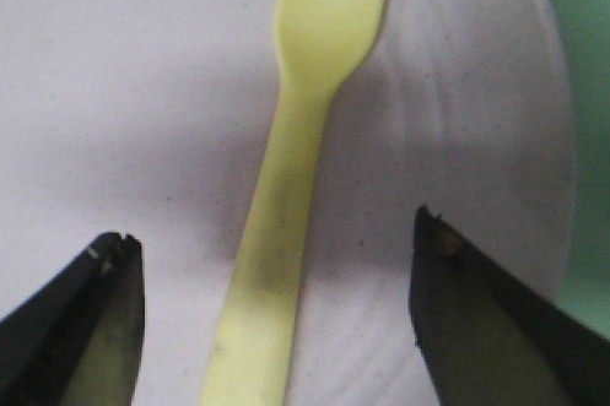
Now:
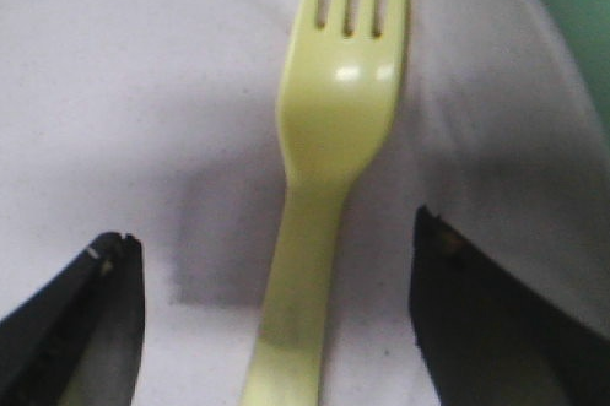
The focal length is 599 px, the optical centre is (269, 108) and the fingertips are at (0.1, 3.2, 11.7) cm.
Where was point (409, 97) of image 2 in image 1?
[392, 12]
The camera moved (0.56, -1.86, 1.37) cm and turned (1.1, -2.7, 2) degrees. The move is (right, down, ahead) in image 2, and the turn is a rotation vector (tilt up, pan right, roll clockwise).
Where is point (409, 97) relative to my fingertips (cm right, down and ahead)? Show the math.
Same point in image 1: (392, 12)
Lens distortion: small
Corrected for the turn = (392, 12) rotated by (-1.1, 2.7, -2) degrees = (418, 18)
Shift in y = 18 − 97 = -79 px
Pixels from centre = 18 − 108 = -90 px
Depth = (focal length × move down − pixels from centre × move ahead) / shift = (599 × (-1.86) − (-90) × 1.37) / (-79) = (-1114.14 − (-123.3)) / (-79) = -990.84 / (-79) = 12.5 cm
Right of the camera = (x − centre x) × depth / focal length = (409 − 269) × 12.5 / 599 = 2.9 cm
Down from the camera = (y − centre y) × depth / focal length = (97 − 108) × 12.5 / 599 = -0.2 cm
Offset = (right, down, depth) − fingertips = (2.9, -0.2, 12.5) − (0.1, 3.2, 11.7) = (2.8, -3.4, 0.8) cm
Between the fingers? no
